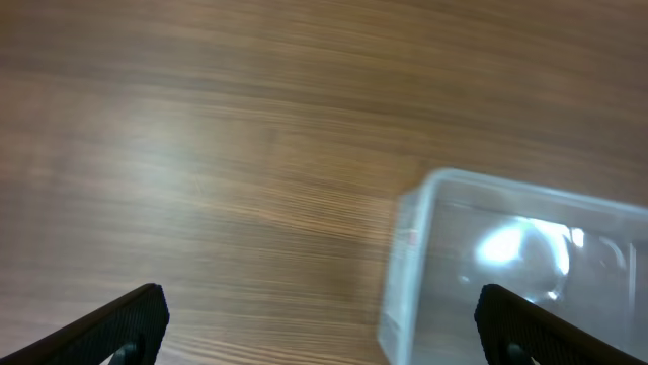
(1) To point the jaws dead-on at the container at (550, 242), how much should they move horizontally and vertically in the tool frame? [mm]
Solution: 260 millimetres to the right and 154 millimetres down
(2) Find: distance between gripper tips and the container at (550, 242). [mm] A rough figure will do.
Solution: 384 millimetres
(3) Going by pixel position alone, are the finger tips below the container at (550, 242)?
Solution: yes
